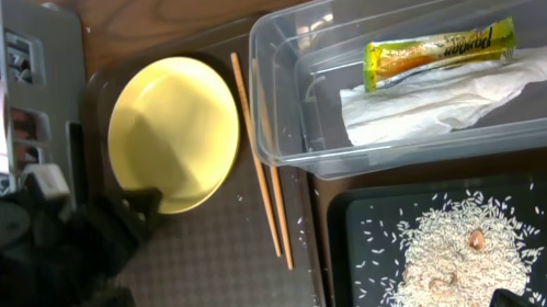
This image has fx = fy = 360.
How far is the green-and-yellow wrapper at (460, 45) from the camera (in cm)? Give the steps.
Real span ≈ 13.1 cm
Edges: (364, 68), (514, 33)
Span in the image = √((514 − 364)² + (68 − 33)²) = 154 px
Depth = focal length × real span ÷ span in the image = 360 × 13.1 ÷ 154 = 30.6 cm
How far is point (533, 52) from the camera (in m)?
0.30
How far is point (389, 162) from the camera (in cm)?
32.9
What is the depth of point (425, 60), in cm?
32.3
